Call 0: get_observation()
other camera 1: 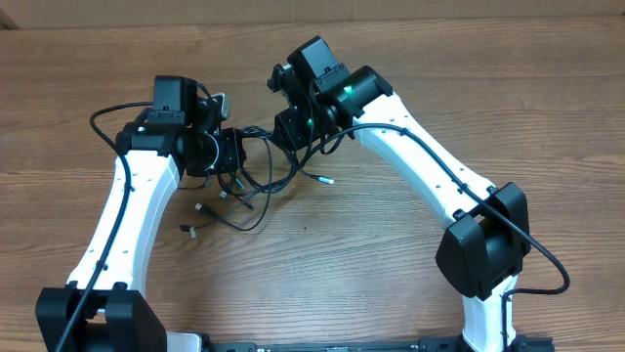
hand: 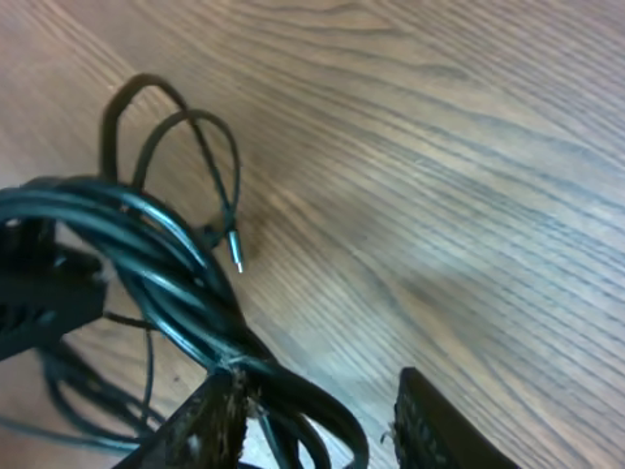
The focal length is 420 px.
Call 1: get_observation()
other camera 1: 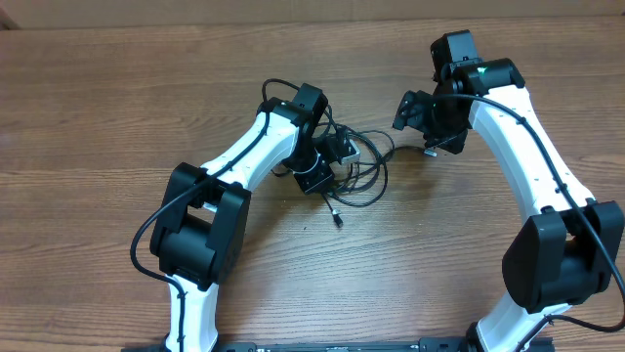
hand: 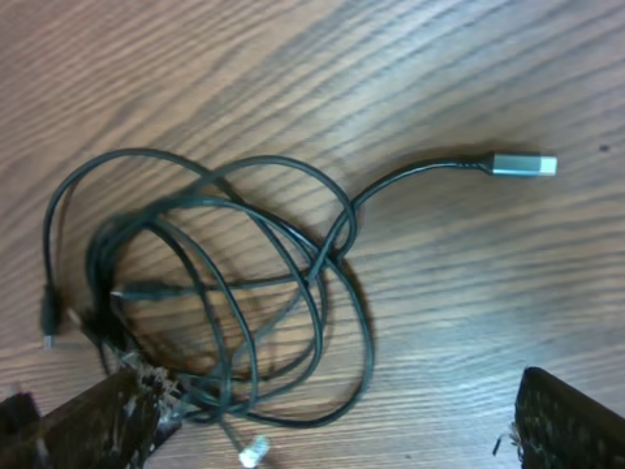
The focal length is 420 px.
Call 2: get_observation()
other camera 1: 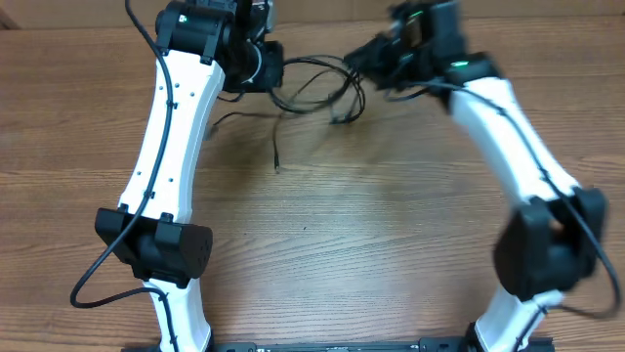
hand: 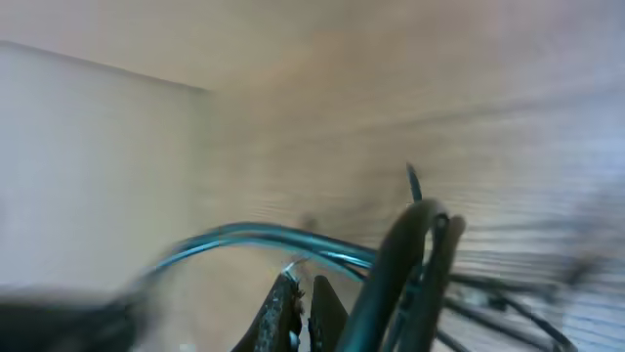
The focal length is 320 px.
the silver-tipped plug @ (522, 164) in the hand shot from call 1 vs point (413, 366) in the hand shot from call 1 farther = point (413, 366) in the hand shot from call 1
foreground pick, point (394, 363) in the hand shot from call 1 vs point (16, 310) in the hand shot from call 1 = point (394, 363) in the hand shot from call 1
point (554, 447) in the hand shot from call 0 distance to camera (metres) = 0.216
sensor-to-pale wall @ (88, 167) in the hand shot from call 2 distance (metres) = 0.760
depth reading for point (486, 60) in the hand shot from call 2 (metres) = 0.286
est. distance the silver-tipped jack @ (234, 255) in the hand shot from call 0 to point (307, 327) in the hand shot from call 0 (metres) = 0.069
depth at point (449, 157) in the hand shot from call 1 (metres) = 0.197
